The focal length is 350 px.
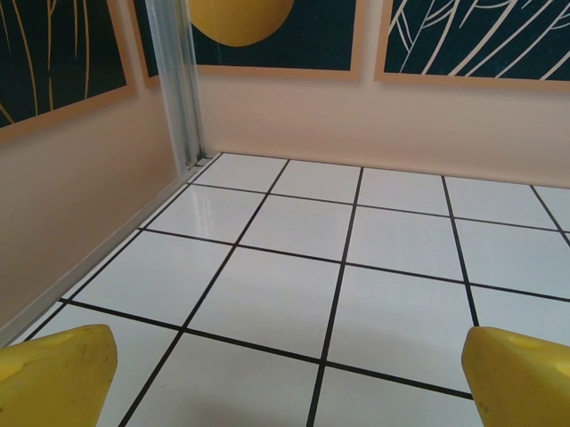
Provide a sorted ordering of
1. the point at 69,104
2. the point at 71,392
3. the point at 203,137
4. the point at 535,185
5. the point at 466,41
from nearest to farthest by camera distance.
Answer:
the point at 71,392 → the point at 69,104 → the point at 466,41 → the point at 535,185 → the point at 203,137

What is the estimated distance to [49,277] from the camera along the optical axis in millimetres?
344

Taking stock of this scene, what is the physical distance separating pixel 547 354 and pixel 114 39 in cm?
45.9

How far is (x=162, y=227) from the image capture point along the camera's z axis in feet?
1.159

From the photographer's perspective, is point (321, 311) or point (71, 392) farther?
point (321, 311)

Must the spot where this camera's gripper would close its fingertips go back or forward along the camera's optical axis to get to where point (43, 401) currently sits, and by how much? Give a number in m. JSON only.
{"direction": "back", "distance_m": 0.026}

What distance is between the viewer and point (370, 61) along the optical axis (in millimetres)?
435

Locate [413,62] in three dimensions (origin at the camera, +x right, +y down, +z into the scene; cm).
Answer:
(15.7, -18.5, 42.2)

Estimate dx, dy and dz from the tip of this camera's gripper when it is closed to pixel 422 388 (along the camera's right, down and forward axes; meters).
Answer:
(0.082, 0.069, 0.114)

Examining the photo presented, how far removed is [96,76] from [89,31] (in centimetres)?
4.4

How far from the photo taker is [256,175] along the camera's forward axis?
1.473ft

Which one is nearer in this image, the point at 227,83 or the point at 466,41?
the point at 466,41

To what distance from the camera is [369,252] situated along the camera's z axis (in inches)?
12.48

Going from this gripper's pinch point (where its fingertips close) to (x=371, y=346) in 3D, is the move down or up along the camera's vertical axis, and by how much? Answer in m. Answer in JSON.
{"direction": "down", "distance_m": 0.053}

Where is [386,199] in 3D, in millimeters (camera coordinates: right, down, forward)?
(115, -18, 395)

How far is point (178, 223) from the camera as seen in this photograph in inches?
14.15

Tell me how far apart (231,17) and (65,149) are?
0.265 meters

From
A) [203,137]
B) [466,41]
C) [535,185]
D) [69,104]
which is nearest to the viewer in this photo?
[69,104]

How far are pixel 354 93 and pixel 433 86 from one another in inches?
3.75

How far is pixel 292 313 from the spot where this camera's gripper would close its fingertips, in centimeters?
16.9

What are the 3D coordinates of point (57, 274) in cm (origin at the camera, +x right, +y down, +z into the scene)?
(-22.8, 6.0, 35.2)

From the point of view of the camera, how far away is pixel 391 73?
435 millimetres

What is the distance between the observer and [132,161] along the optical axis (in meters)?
0.437

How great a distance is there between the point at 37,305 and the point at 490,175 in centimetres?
53.6

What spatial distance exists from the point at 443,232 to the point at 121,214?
14.29 inches

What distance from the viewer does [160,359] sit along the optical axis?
226mm

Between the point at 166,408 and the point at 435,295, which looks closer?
the point at 166,408
